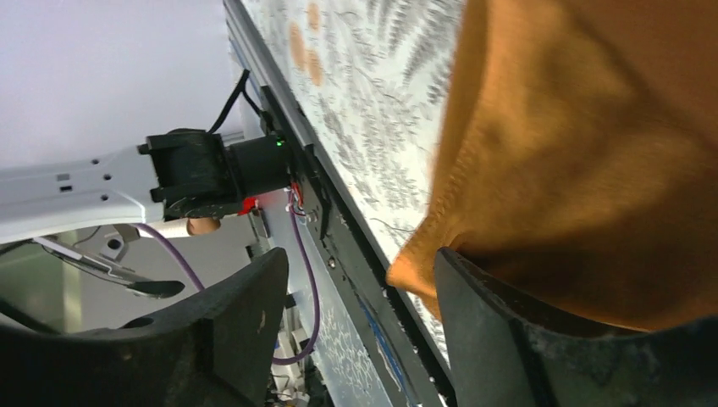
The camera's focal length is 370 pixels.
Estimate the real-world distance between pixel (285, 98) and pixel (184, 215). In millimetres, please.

My estimate is 169 millimetres.

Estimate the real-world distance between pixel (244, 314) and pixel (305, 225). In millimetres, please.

My estimate is 386 millimetres.

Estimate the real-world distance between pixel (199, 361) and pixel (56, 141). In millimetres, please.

My estimate is 718 millimetres.

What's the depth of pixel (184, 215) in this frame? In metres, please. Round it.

The depth is 0.37 metres.

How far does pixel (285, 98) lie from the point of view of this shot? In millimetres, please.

Roughly 417 millimetres.

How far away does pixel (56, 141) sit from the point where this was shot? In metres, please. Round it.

It's roughly 0.59 metres from the lens.

